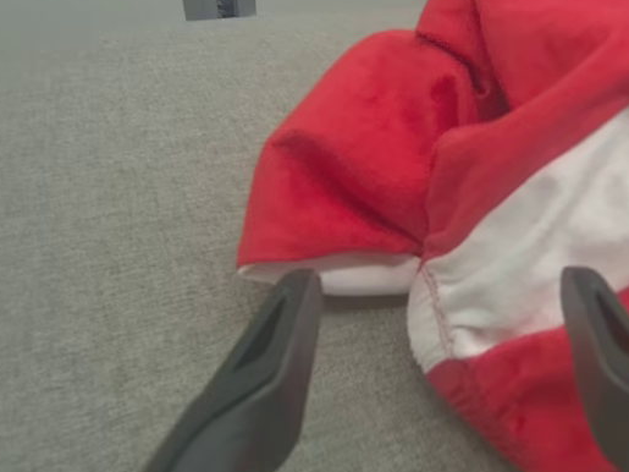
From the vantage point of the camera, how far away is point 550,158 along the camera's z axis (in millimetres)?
119

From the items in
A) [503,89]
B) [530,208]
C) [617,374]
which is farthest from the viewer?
[503,89]

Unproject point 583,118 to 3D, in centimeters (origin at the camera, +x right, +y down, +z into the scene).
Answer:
(5.4, -2.4, 11.5)

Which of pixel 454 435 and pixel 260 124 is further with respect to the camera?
pixel 260 124

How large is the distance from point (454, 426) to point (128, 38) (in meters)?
0.257

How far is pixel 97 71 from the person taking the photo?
284 mm

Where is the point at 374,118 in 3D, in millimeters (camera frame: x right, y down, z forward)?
(16, -30, 156)

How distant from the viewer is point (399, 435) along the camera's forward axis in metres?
0.142

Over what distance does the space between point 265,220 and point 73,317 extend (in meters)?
0.056

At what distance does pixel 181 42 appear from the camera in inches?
12.41

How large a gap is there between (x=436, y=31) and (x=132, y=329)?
111mm

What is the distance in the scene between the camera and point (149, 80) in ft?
0.913

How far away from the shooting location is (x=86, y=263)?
0.185m

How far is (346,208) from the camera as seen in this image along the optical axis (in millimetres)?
158

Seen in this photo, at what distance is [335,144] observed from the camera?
0.497 feet

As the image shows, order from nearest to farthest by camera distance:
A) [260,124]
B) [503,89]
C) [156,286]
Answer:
[503,89] < [156,286] < [260,124]

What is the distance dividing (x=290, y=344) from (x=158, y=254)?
0.352ft

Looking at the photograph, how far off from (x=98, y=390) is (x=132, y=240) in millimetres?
52

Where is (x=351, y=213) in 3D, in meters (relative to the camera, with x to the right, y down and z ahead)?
(0.010, -0.006, 0.158)

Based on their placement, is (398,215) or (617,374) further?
(398,215)

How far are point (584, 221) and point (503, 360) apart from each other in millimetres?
33

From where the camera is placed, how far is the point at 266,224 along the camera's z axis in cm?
15.7

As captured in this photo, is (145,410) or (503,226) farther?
(145,410)
